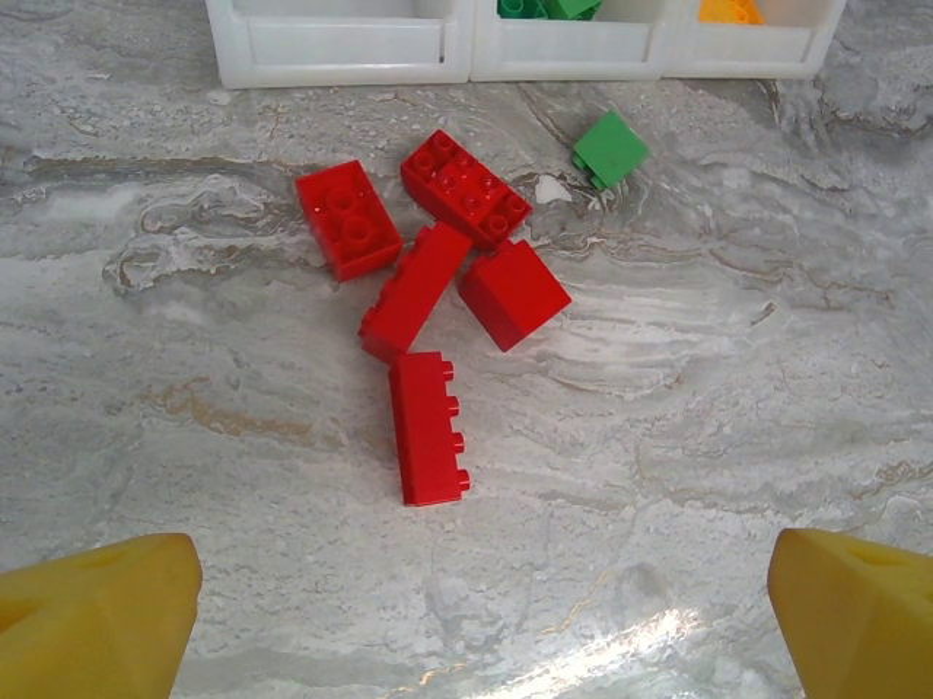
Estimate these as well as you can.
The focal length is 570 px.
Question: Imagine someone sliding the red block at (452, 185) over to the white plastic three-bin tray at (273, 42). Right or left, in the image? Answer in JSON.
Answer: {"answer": "left"}

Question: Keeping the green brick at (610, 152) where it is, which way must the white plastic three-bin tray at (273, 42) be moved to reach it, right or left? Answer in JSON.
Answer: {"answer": "right"}

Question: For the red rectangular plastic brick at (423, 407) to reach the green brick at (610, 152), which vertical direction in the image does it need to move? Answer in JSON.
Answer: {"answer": "up"}

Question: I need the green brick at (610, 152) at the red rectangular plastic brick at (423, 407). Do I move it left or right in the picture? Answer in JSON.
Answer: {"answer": "left"}

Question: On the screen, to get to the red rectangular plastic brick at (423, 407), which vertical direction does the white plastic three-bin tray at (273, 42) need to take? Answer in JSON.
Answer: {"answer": "down"}

